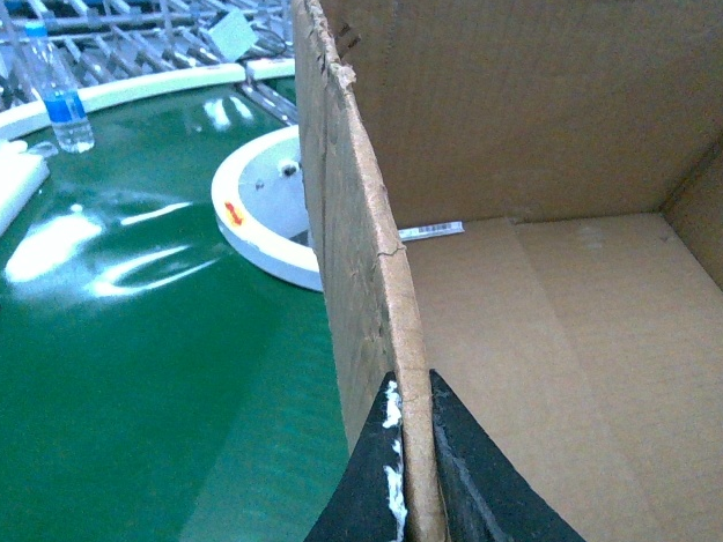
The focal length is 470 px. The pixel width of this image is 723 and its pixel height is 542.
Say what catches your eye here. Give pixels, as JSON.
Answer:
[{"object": "water bottle", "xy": [59, 93]}]

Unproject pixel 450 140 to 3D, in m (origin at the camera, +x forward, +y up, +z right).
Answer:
(0.300, 0.084, 0.057)

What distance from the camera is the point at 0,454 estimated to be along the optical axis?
444 millimetres

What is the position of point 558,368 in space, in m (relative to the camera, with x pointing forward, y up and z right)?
(0.296, -0.063, 0.126)

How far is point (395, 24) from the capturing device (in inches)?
9.15

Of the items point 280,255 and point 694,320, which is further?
point 280,255

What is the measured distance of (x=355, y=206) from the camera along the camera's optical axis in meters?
0.120

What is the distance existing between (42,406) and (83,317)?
128mm

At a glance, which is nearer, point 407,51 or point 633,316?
point 407,51

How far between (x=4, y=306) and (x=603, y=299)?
0.678 metres

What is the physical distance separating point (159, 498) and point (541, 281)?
36.5 cm

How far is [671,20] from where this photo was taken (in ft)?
0.837

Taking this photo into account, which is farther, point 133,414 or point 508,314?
point 133,414

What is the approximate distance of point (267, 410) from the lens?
466 millimetres

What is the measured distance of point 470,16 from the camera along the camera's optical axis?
23.7 cm

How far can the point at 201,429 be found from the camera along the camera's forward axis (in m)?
0.449

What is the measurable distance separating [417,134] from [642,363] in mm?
212

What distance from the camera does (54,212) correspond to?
0.753 metres
